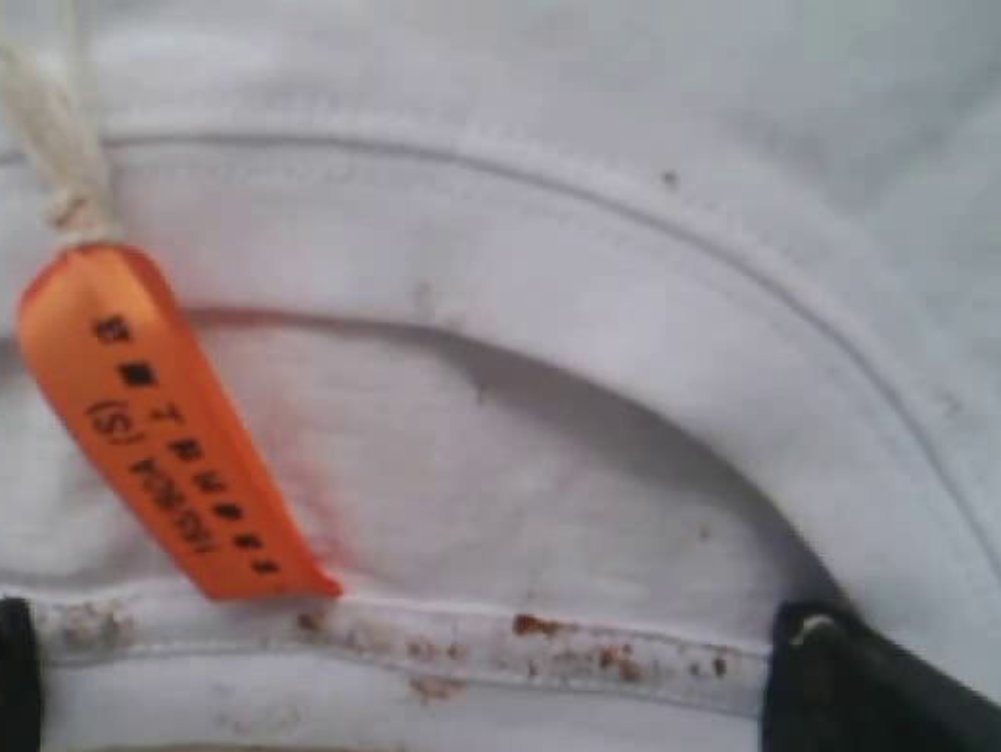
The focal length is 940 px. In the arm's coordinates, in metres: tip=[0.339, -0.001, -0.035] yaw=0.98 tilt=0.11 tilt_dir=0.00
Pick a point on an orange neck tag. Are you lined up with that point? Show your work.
Orange neck tag: at (165, 432)
Spot straight below the gripper: (414, 669)
Gap right in the picture: about -0.025 m
Gap up in the picture: about 0.041 m
Picture right, in the arm's axes = (cos(yaw), sin(yaw)) = (cos(0.98), sin(0.98)) = (0.557, 0.830)
Picture up, in the arm's axes = (-sin(yaw), cos(yaw)) = (-0.830, 0.557)
Move = gap right * picture right + gap up * picture up = -0.025 * (0.557, 0.830) + 0.041 * (-0.830, 0.557) = (-0.048, 0.002) m
New position = tip + move = (0.339, -0.001) + (-0.048, 0.002) = (0.291, 0.001) m
Length of the move = sqrt((-0.048)^2 + 0.002^2) = 0.048 m
Lined up (within 0.02 m)? 0.048 >= 0.02, so no
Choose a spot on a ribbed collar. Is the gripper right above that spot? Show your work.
Ribbed collar: at (558, 252)
Spot straight below the gripper: (414, 669)
Gap right in the picture: about 0.011 m
Gap up in the picture: about 0.057 m
Picture right, in the arm's axes = (cos(yaw), sin(yaw)) = (cos(0.98), sin(0.98)) = (0.557, 0.830)
Picture up, in the arm's axes = (-sin(yaw), cos(yaw)) = (-0.830, 0.557)
Move = gap right * picture right + gap up * picture up = 0.011 * (0.557, 0.830) + 0.057 * (-0.830, 0.557) = (-0.041, 0.041) m
New position = tip + move = (0.339, -0.001) + (-0.041, 0.041) = (0.298, 0.040) m
Length of the move = sqrt((-0.041)^2 + 0.041^2) = 0.058 m
Lined up (within 0.02 m)? 0.058 >= 0.02, so no
